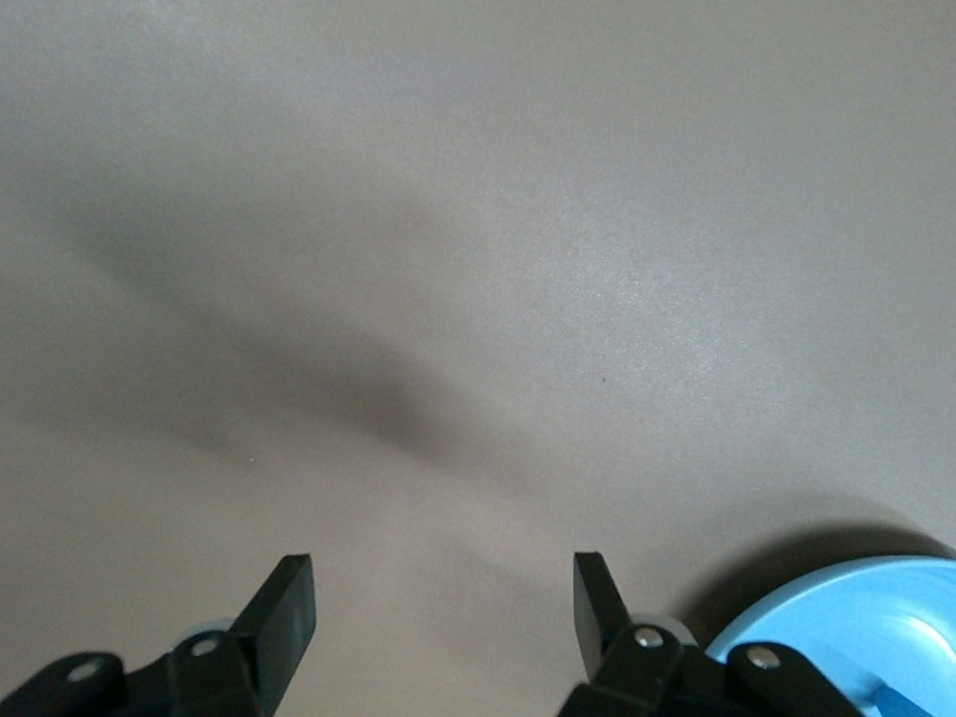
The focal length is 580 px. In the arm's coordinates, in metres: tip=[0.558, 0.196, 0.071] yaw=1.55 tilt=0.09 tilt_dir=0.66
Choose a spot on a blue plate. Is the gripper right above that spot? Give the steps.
Blue plate: pixel (871, 620)
Going straight down, the gripper lands at: (443, 472)
Gap right in the image ≈ 0.189 m
Gap up in the image ≈ -0.074 m
Image right, in the arm's axes = (cos(yaw), sin(yaw)) = (cos(1.55), sin(1.55)) = (0.021, 1.000)
Image up, in the arm's axes = (-sin(yaw), cos(yaw)) = (-1.000, 0.021)
Move = gap right · image right + gap up · image up = 0.189 · (0.021, 1.000) + (-0.074) · (-1.000, 0.021) = (0.078, 0.187) m
New position = tip + move = (0.558, 0.196) + (0.078, 0.187) = (0.636, 0.383) m
Length of the move = √(0.078² + 0.187²) = 0.203 m
Lined up (within 0.02 m)? 0.203 ≥ 0.02, so no
